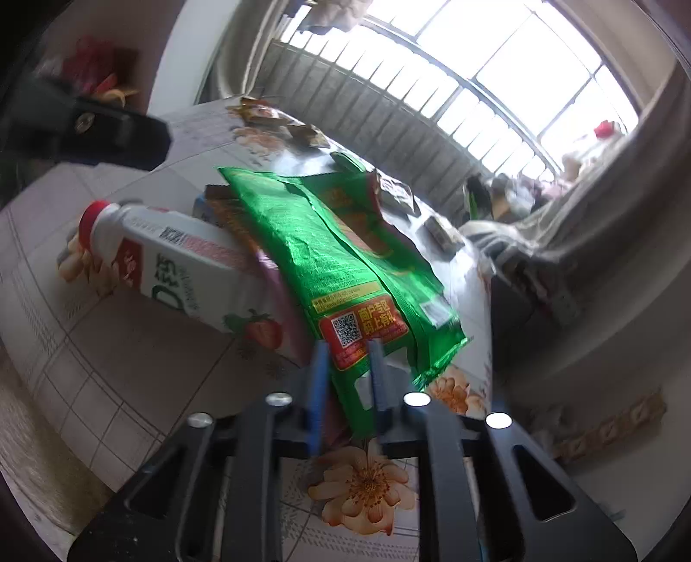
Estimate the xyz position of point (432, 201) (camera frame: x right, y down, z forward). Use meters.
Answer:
(0.653, -0.687, 2.056)

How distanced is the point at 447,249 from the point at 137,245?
0.478m

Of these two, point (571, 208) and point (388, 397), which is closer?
point (388, 397)

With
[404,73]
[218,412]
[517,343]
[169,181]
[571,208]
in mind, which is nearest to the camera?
[218,412]

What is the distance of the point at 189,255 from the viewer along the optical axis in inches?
5.34

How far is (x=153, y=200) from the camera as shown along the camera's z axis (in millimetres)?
198

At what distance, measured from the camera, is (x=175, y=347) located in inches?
5.76

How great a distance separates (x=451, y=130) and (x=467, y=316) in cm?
185.8

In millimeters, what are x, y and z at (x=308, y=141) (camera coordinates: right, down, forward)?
(-87, -277, 455)

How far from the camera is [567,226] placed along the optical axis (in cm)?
78.8

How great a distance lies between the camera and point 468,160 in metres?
1.761

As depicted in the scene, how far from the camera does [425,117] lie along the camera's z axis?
1.650 metres

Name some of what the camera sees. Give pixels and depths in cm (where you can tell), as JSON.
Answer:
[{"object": "milk bottle", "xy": [172, 268], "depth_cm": 14.0}, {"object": "green foil snack bag", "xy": [329, 259]}]

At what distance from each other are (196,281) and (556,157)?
2486mm

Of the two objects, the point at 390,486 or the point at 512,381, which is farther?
the point at 512,381

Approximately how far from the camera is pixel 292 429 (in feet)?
0.211

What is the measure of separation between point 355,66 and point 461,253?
73.30 inches

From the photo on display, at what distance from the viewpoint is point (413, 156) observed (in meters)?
1.870
